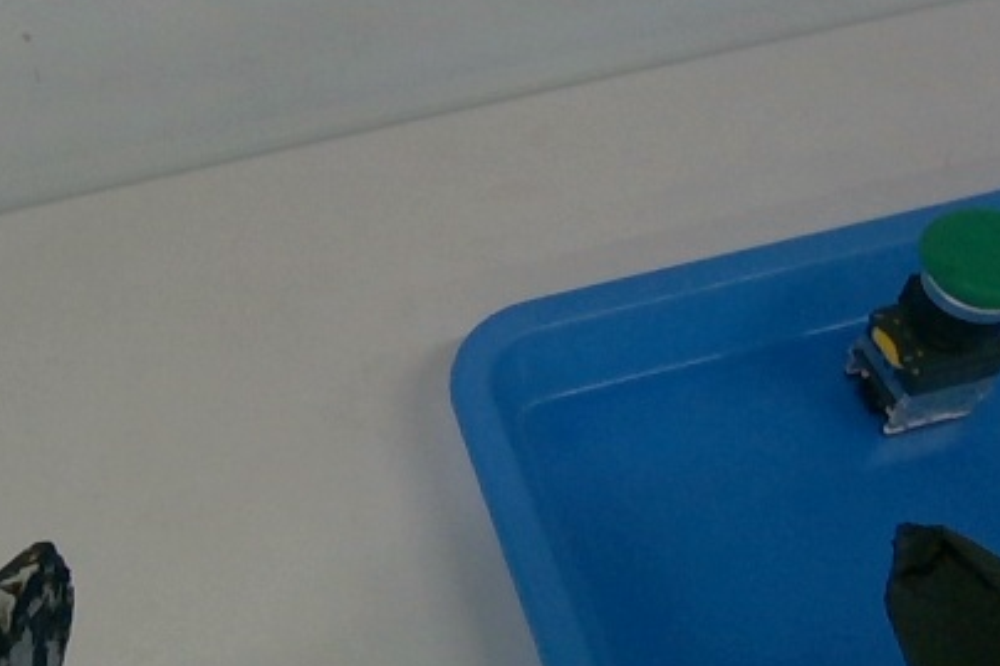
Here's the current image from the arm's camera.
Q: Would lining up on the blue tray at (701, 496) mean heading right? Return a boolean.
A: true
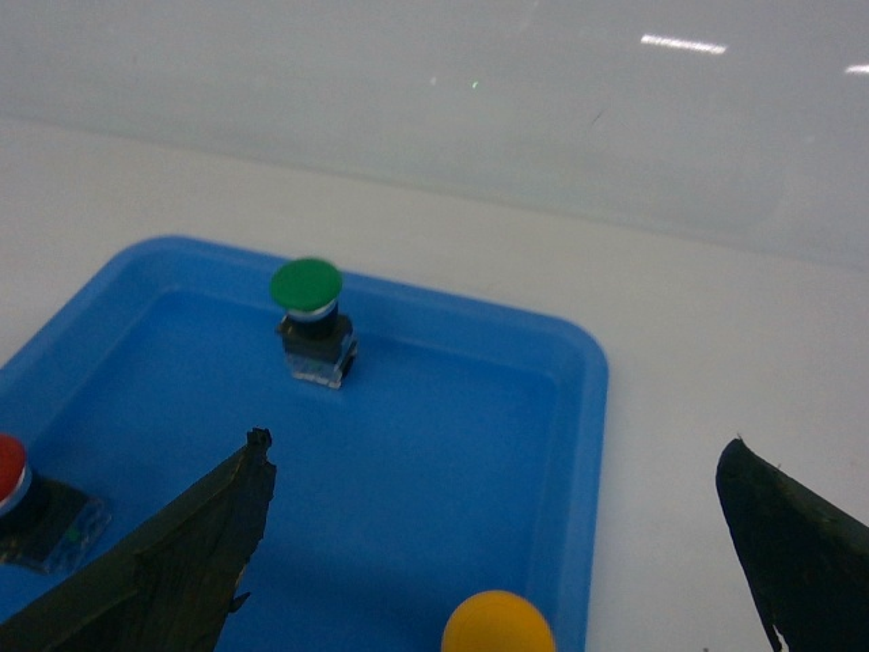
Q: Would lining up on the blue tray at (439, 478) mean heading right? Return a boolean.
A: false
